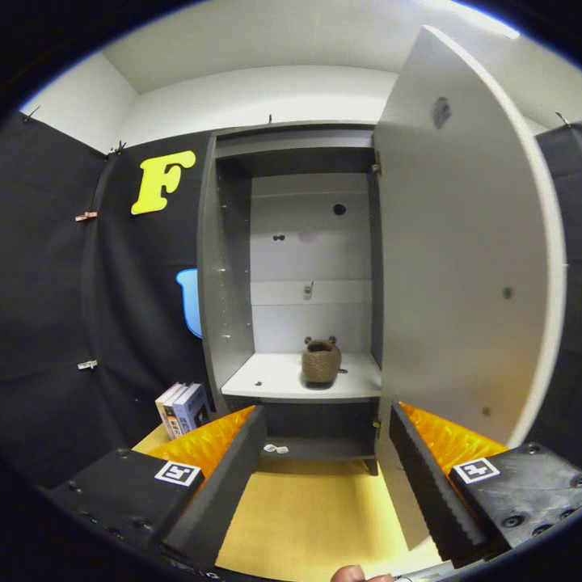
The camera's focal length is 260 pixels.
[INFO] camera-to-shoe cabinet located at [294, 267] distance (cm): 73
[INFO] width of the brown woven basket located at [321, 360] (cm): 8
